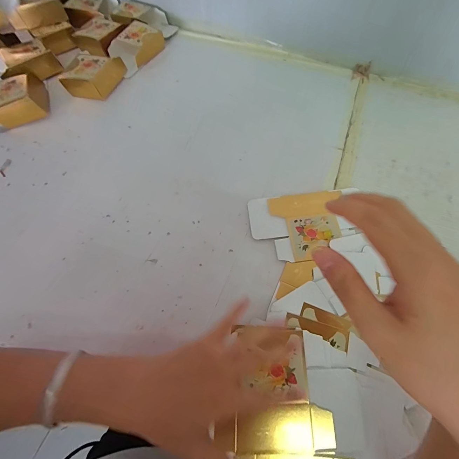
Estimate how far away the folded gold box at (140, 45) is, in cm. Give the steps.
Endpoints: (122, 62), (160, 30)
True size ≈ 10.9 cm
Size in pixels = √((160 − 122)² + (62 − 30)²) = 50 px
Focal length ≈ 250 px
Depth = focal length × true size ÷ size in pixels = 250 × 10.9 ÷ 50 = 54.5 cm
